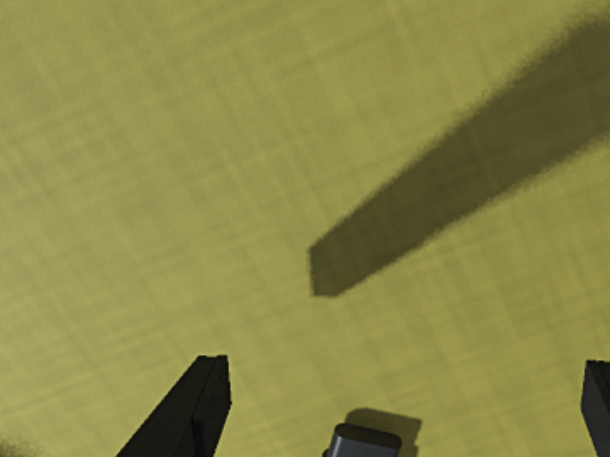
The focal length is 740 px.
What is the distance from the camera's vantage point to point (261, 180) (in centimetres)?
16.5

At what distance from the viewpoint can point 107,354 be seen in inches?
7.52

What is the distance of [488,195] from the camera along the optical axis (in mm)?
160

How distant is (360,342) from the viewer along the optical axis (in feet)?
0.594

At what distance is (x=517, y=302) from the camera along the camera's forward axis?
0.561 feet

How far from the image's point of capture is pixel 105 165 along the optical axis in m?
0.168

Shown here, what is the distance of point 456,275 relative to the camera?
17.0cm

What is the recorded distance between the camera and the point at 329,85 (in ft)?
0.504

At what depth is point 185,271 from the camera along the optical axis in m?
0.178
